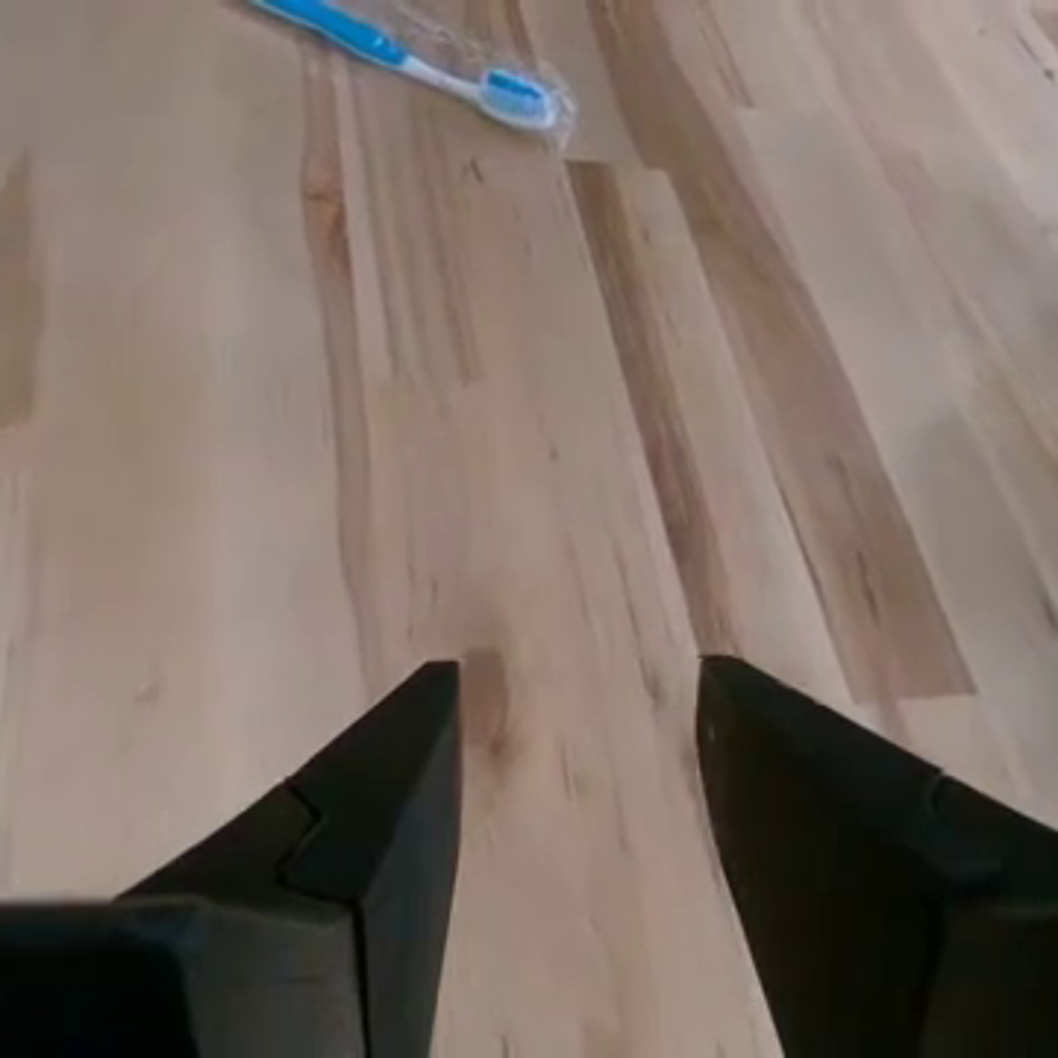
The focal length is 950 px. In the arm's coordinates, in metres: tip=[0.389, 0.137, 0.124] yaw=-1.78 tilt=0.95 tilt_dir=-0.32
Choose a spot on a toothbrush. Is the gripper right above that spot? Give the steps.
Toothbrush: pixel (521, 104)
Where the gripper would land: (464, 927)
Offset right in the picture ≈ 0.014 m
Offset up in the picture ≈ 0.312 m
Picture right, in the arm's axes = (cos(yaw), sin(yaw)) = (cos(-1.78), sin(-1.78)) = (-0.208, -0.978)
Picture up, in the arm's axes = (-sin(yaw), cos(yaw)) = (0.978, -0.208)
Move = offset right · picture right + offset up · picture up = 0.014 · (-0.208, -0.978) + 0.312 · (0.978, -0.208) = (0.302, -0.079) m
New position = tip + move = (0.389, 0.137) + (0.302, -0.079) = (0.691, 0.058) m
Distance to move = √(0.302² + (-0.079)²) = 0.312 m
Lined up (within 0.02 m)? 0.312 ≥ 0.02, so no
